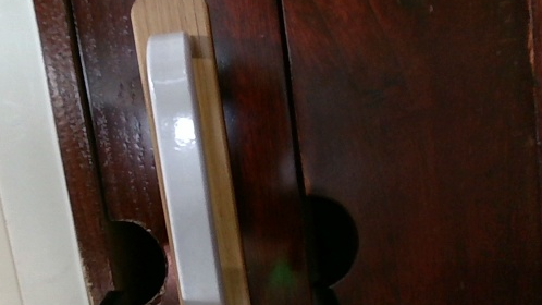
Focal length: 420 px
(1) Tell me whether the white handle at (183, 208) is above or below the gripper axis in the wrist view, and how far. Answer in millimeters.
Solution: 36 mm up
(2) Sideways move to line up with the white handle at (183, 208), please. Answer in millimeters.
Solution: 9 mm to the left
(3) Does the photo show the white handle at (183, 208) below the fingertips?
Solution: no
